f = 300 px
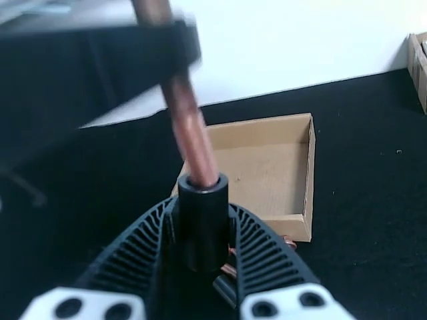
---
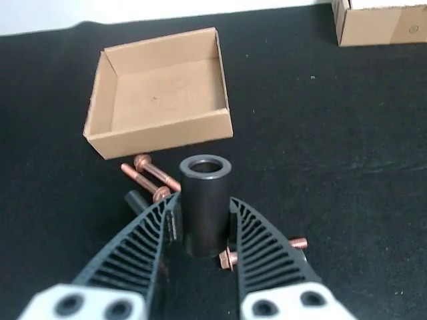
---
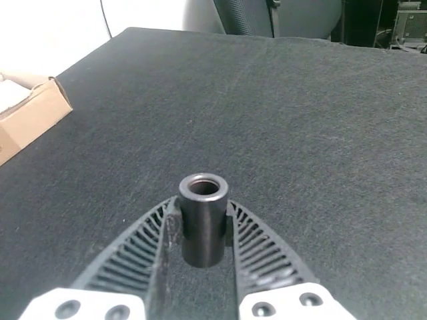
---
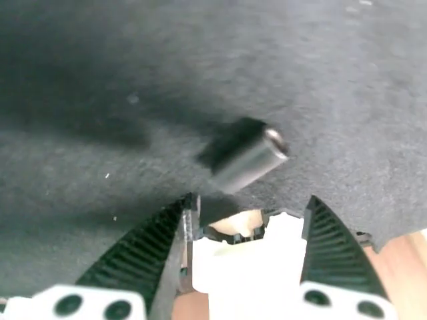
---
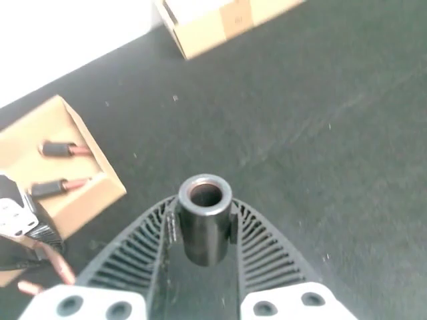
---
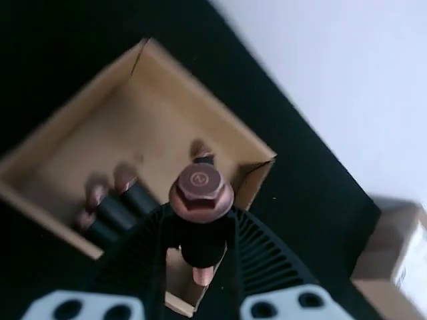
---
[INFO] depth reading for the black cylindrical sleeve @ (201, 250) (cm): 12.2
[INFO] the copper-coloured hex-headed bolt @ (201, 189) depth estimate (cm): 9.7
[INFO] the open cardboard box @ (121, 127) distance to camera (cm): 26.1
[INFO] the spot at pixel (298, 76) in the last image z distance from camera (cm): 36.0
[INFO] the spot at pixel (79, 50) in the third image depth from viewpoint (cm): 54.2
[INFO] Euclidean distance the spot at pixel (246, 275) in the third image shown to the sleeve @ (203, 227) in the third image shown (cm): 3.6
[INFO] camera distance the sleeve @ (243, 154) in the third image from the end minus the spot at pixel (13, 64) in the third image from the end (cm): 3.4
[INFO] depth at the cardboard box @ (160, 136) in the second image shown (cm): 32.1
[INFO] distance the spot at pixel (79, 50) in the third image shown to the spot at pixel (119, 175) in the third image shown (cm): 34.8
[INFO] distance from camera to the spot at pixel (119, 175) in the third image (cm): 30.2
